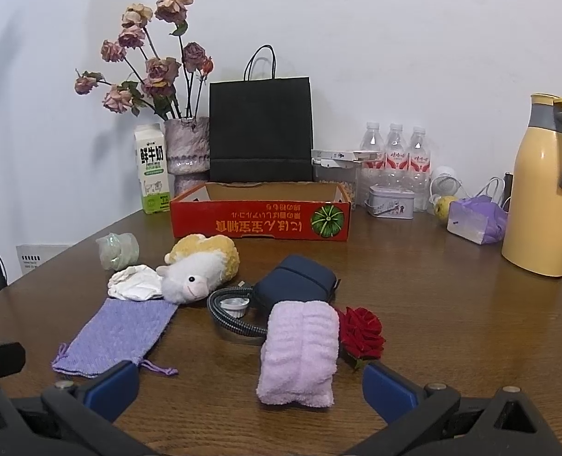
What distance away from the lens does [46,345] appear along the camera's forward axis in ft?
0.961

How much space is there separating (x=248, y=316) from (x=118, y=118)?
35.15 inches

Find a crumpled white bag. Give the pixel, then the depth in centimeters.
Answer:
(133, 282), 41.8 centimeters

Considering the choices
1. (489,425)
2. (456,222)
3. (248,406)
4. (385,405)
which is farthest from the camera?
(456,222)

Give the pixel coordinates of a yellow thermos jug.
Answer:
(542,190)

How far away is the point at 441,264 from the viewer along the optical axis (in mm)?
515

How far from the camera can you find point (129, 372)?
107 mm

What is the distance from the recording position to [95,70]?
0.927 metres

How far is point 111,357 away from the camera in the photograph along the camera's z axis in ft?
0.900

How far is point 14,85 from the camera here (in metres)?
0.972

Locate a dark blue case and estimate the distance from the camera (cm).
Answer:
(295, 282), 35.1 cm

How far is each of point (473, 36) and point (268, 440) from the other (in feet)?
3.415

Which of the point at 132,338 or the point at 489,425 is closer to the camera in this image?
the point at 489,425

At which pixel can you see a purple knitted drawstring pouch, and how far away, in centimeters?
(119, 338), 30.9 centimeters

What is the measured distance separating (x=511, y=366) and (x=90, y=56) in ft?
4.229

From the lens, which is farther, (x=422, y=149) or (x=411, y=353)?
(x=422, y=149)

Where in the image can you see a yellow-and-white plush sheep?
(200,266)

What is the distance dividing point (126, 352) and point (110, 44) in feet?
2.584

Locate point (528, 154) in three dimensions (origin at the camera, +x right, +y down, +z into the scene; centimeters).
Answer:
(42.9, -14.7, 47.4)

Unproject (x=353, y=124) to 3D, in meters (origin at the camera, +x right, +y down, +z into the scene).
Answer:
(0.196, -0.281, 0.881)

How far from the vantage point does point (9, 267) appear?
1.224 metres

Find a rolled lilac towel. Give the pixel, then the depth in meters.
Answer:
(300, 359), 0.225 meters

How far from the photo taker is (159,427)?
207mm
